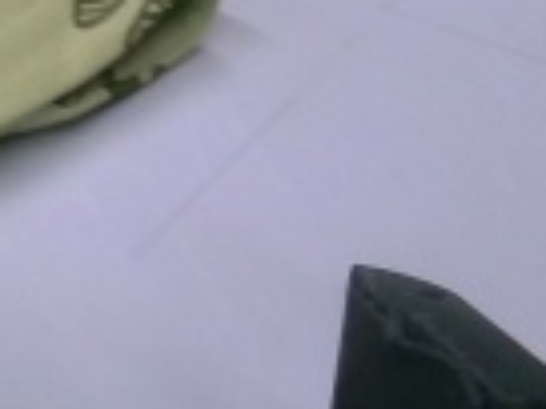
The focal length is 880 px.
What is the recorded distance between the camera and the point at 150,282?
210mm

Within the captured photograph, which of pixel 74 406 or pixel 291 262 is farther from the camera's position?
pixel 291 262

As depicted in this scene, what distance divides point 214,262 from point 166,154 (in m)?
0.042

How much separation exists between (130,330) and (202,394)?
24 millimetres

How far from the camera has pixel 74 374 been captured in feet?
0.615

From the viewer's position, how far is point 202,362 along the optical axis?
195 mm

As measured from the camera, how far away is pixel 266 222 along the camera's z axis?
228 mm

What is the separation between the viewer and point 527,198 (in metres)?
0.246

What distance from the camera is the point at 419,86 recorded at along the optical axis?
0.905 ft

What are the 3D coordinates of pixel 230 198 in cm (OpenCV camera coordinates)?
(-1.2, -0.1, 23.3)

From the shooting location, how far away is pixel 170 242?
22.0cm

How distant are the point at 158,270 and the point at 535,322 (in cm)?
8.7

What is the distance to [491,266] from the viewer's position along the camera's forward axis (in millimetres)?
226

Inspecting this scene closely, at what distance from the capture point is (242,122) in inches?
10.08

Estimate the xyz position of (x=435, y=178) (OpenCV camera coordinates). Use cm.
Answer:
(4.1, -0.6, 24.7)

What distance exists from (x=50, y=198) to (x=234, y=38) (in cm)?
9.0

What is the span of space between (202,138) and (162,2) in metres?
0.040

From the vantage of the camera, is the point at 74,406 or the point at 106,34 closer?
the point at 74,406

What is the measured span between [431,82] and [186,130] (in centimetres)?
7.5

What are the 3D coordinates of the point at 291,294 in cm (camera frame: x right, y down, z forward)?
(0.4, 2.2, 21.2)

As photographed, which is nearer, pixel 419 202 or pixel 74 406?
pixel 74 406
